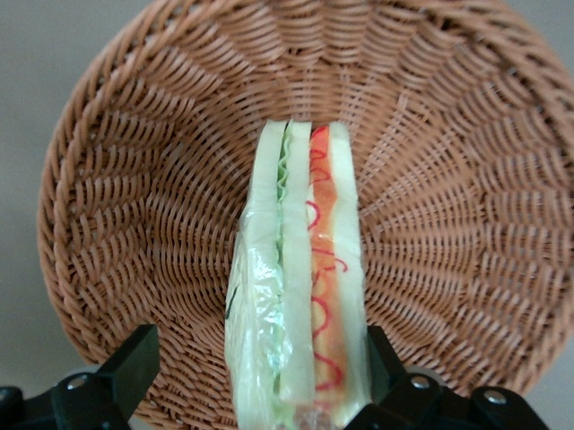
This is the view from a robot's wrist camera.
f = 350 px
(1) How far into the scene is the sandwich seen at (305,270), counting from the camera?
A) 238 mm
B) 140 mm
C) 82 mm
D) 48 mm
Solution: B
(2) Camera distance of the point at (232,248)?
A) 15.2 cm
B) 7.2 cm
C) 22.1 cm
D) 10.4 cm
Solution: C
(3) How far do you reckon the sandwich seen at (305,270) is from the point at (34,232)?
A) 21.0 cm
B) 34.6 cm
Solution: A
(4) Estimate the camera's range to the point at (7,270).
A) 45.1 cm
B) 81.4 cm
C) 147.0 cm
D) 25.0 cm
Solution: D
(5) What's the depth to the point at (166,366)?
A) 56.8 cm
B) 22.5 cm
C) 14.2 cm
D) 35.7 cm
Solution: B
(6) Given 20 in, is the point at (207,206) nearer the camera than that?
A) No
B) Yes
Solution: B
